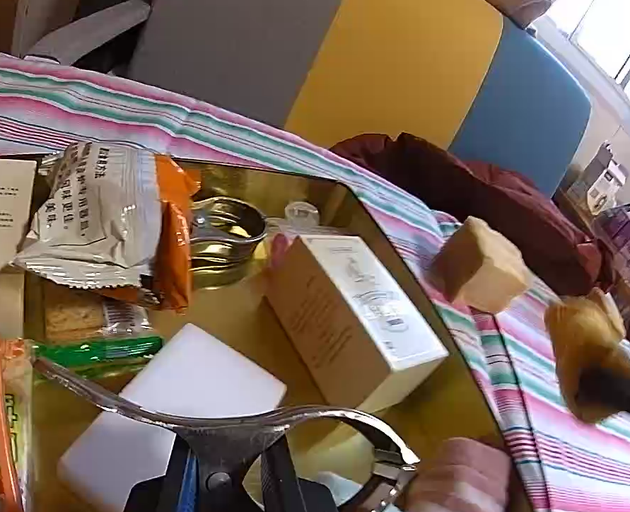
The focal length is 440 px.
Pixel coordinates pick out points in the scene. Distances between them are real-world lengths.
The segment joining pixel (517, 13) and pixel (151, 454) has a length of 122.2cm.
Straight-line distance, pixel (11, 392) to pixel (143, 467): 6.1cm.
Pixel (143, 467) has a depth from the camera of 13.4cm.
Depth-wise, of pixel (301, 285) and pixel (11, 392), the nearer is pixel (11, 392).
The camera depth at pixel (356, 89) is 94.2cm.
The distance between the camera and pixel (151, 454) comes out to 13.8cm.
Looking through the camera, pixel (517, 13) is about 92.2cm away.
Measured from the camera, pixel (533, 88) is 98.3cm away.
